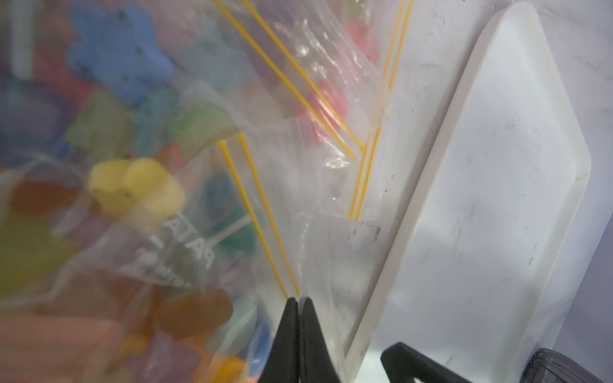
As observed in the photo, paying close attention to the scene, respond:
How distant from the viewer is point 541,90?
182 mm

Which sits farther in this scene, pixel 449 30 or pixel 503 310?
pixel 503 310

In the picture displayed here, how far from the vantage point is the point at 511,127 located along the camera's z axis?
173mm

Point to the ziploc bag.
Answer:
(185,238)

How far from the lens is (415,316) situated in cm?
16.4

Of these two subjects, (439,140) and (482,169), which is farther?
(482,169)

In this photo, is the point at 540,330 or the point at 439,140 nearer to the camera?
the point at 439,140

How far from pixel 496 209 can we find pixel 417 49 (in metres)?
0.157

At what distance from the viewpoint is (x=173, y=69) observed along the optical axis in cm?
6.2

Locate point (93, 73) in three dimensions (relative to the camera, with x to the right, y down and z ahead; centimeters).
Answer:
(-5.2, -2.7, 5.4)

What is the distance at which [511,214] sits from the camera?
0.203 metres

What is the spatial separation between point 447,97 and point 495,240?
5.69 inches

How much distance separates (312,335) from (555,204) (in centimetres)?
33.7

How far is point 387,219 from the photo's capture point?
0.132 metres

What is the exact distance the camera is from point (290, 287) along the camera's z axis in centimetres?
10.3

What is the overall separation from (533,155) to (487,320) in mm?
161

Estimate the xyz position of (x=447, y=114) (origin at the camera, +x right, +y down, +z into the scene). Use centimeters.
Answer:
(9.2, -4.4, 13.7)

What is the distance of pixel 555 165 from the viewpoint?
226 millimetres
